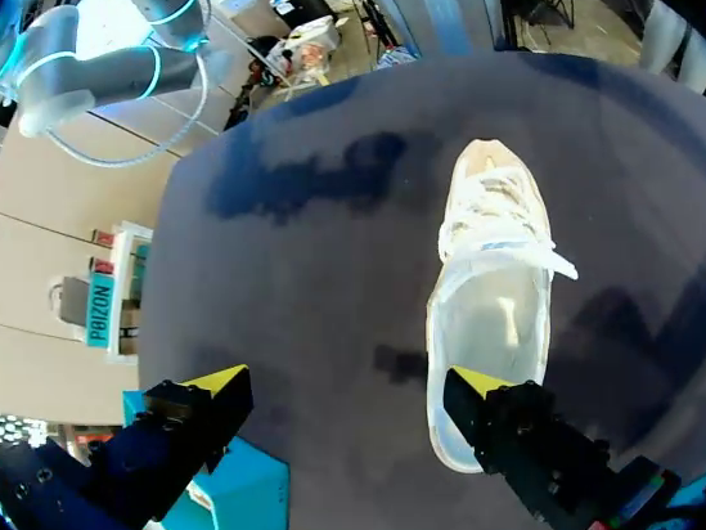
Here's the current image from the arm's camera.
- What's the distance from my viewpoint to pixel (354, 364) in meters?
- 0.299 metres
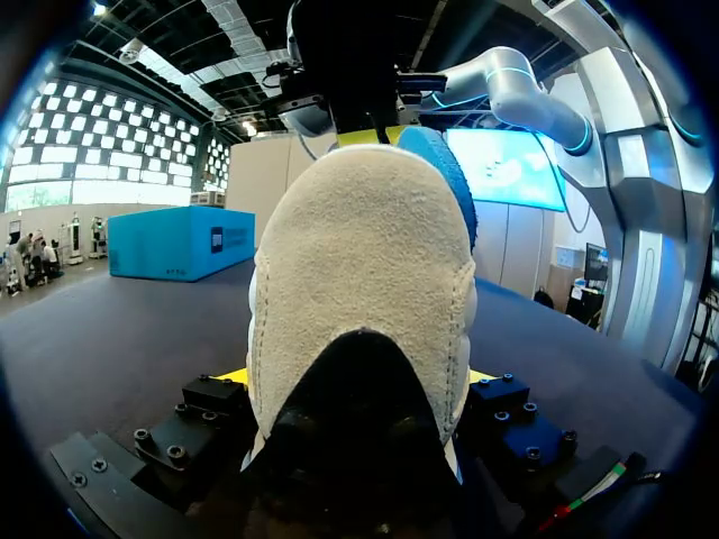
- What's the distance from my viewpoint to pixel (197, 283) in meters?
- 0.356 metres
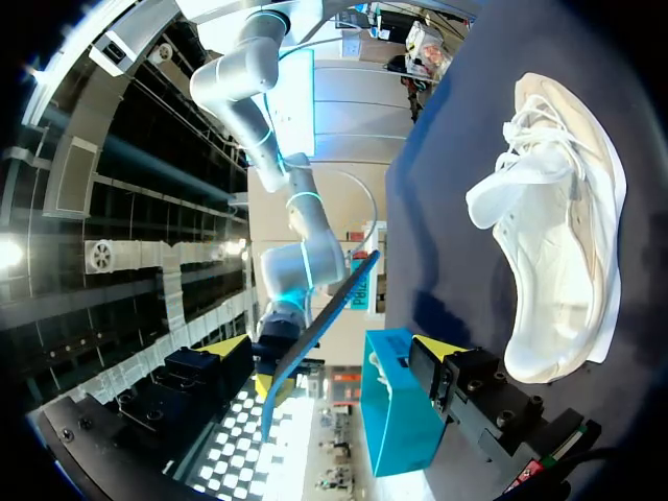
- What's the distance from my viewpoint to pixel (215, 245) in meters?
- 6.682 metres
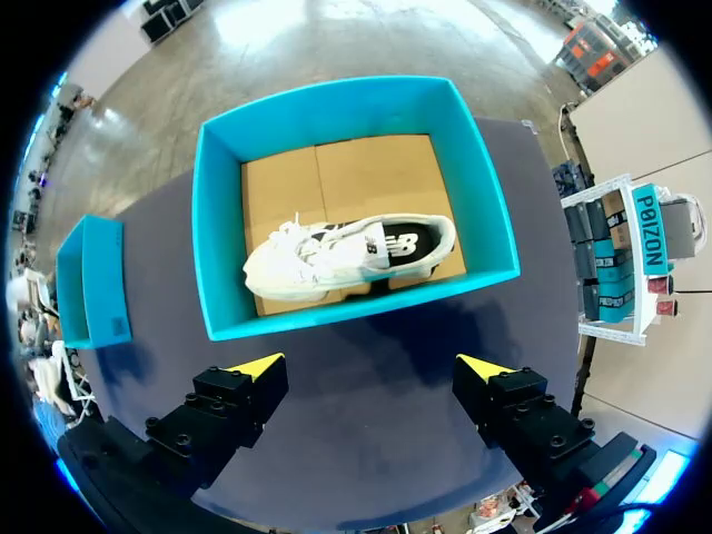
- What's the distance from my viewpoint to pixel (317, 239) in meters?
- 0.279 metres
